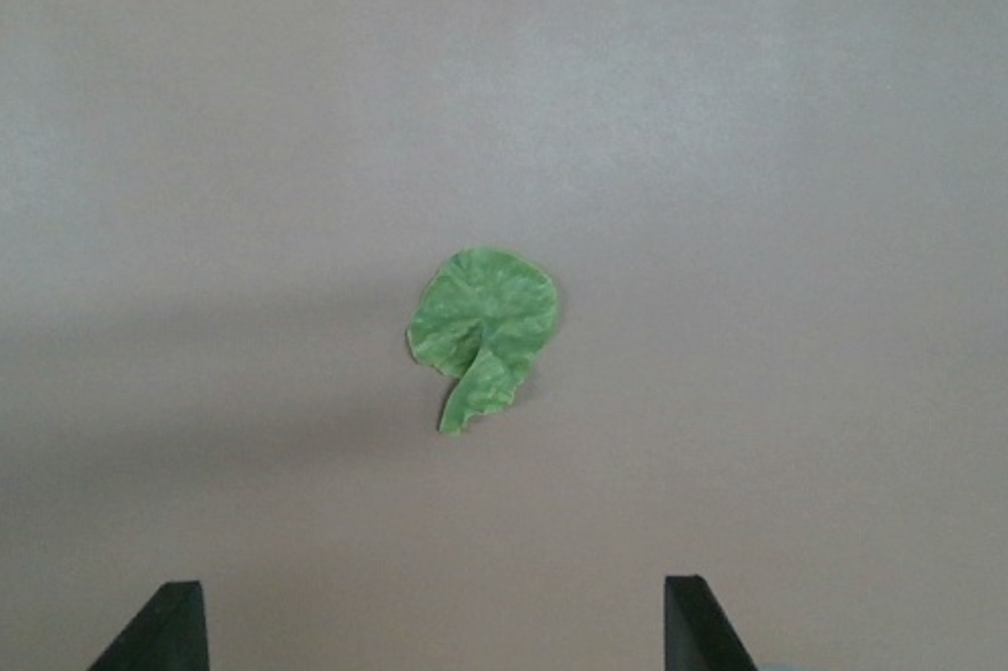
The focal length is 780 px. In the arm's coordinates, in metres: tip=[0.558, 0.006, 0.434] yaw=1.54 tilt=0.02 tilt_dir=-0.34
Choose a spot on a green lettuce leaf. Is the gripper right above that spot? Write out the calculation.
Green lettuce leaf: at (480, 327)
Going straight down, the gripper lands at: (472, 306)
Offset right in the picture: about 0.006 m
Offset up in the picture: about -0.017 m
Picture right, in the arm's axes = (cos(yaw), sin(yaw)) = (cos(1.54), sin(1.54)) = (0.031, 1.000)
Picture up, in the arm's axes = (-sin(yaw), cos(yaw)) = (-1.000, 0.031)
Move = offset right * picture right + offset up * picture up = 0.006 * (0.031, 1.000) + (-0.017) * (-1.000, 0.031) = (0.017, 0.005) m
New position = tip + move = (0.558, 0.006) + (0.017, 0.005) = (0.575, 0.011) m
Distance to move = sqrt(0.017^2 + 0.005^2) = 0.018 m
Lined up (within 0.02 m)? 0.018 < 0.02, so yes
